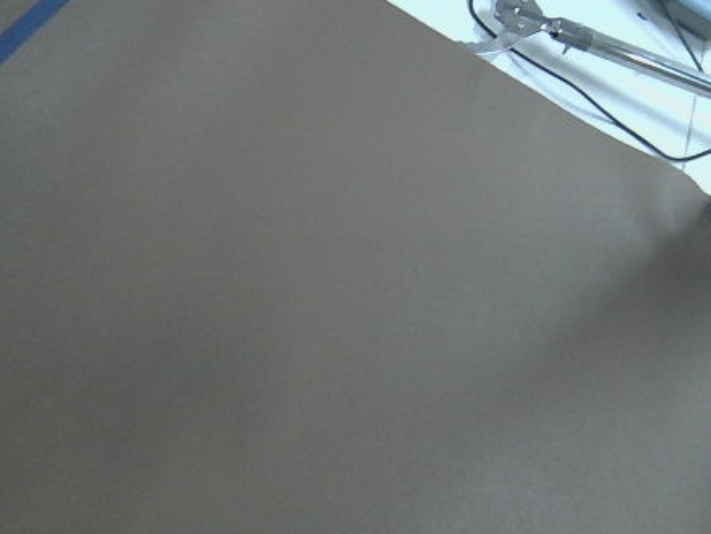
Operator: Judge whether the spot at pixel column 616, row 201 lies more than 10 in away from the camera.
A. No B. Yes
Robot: B
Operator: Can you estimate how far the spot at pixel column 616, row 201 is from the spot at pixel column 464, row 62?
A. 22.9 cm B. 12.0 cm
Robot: B
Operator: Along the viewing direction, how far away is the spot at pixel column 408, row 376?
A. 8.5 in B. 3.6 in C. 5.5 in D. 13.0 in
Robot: D
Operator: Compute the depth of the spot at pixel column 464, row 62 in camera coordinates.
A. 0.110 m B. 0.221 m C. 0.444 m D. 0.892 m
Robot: C
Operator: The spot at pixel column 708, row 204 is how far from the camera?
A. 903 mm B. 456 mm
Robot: B
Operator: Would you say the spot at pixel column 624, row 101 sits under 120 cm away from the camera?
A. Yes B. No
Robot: A
